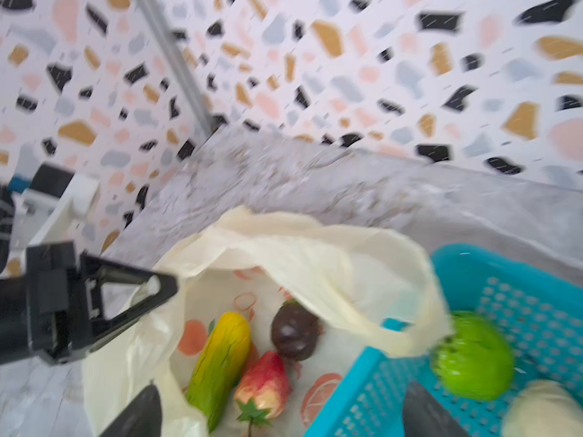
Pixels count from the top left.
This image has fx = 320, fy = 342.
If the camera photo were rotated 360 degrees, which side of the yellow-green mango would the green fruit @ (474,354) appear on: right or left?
right

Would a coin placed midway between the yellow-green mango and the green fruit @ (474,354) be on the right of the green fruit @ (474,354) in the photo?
no

